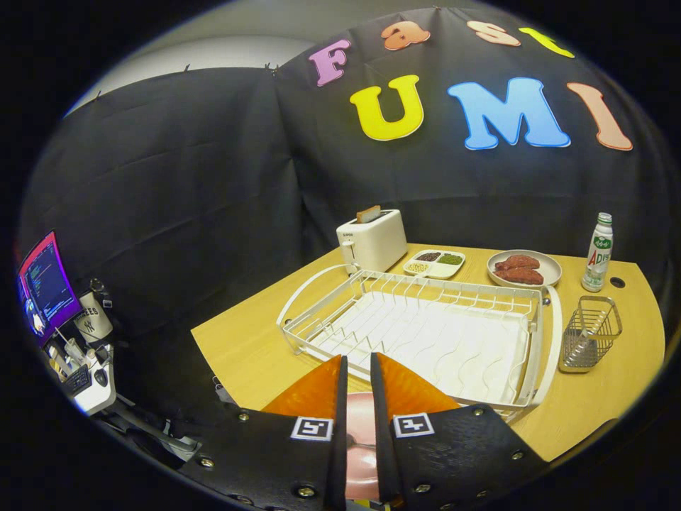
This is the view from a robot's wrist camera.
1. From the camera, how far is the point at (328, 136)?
92.4 cm, roughly.
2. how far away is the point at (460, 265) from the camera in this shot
It's about 56.2 cm away.
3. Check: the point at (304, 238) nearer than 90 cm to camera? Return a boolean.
False
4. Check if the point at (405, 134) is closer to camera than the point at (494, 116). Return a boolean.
False
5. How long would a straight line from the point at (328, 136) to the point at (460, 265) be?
My estimate is 83.5 cm.
